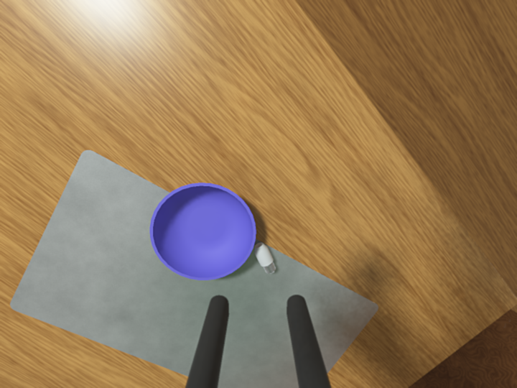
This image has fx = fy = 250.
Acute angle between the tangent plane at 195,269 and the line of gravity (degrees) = 25
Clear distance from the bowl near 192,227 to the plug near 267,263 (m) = 0.014
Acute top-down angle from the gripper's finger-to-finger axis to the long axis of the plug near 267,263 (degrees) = 66
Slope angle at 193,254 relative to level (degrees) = 38
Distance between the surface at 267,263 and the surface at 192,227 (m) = 0.096
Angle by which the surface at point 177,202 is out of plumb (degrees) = 45
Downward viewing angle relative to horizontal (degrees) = 75
